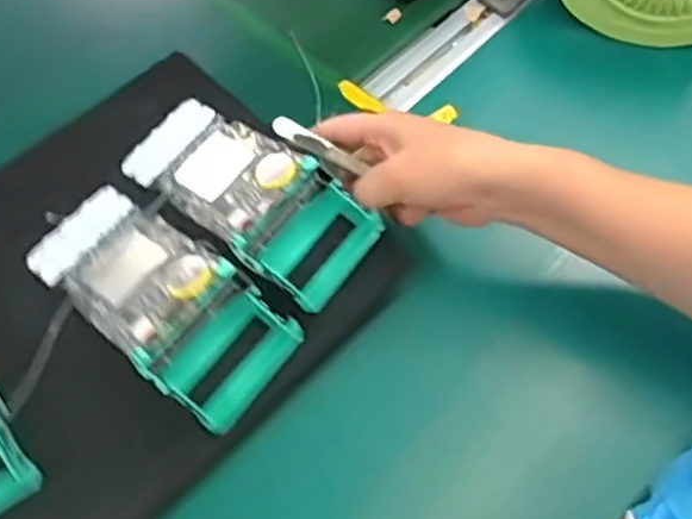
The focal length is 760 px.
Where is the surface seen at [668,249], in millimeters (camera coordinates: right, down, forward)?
(184, -6, 417)

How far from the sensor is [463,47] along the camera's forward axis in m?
0.629

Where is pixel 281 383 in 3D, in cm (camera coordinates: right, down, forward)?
(-3.4, 6.8, 45.7)

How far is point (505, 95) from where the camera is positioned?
2.260ft

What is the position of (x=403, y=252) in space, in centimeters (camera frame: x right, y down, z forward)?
(4.0, -0.7, 51.7)

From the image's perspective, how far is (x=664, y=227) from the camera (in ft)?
1.348

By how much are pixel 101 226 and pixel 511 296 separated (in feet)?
0.901

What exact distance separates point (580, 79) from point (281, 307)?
0.395m

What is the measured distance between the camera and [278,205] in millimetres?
448

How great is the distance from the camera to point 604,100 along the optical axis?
68.4 centimetres

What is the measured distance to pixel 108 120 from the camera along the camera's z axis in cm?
54.9

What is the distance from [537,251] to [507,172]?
0.121 metres

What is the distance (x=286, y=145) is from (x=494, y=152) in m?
0.133

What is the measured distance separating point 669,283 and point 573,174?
3.44 inches

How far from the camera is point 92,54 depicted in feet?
2.073

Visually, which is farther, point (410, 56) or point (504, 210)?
point (410, 56)

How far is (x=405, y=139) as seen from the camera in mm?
453

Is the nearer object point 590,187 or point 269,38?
point 590,187

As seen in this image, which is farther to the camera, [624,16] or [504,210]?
[624,16]

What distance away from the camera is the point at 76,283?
0.470m
